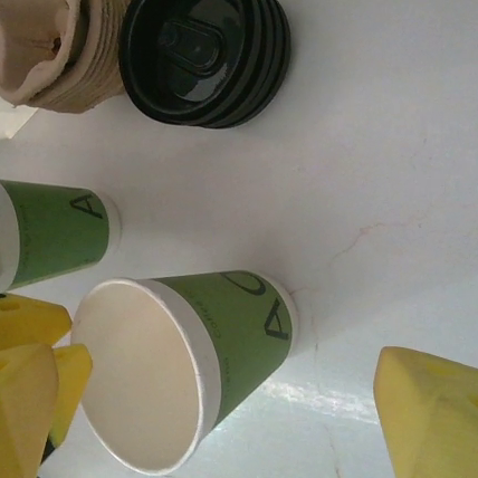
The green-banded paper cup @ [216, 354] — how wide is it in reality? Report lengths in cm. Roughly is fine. 11 cm
